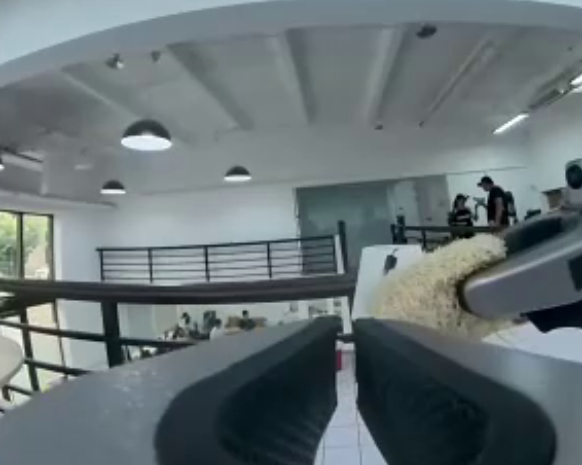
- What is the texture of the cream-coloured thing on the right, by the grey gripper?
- fuzzy and shaggy
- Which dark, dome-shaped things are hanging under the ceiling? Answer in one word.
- Lamps
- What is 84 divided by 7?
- 84 divided by 7 is 12.
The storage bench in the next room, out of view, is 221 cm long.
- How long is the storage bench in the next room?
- The storage bench is 221 cm long.
- farther from camera: the point at (478, 326) or the point at (196, 194)?
- the point at (196, 194)
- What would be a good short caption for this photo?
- A robot gripper's view of a bright, white-walled room with dark railings and people in the background.
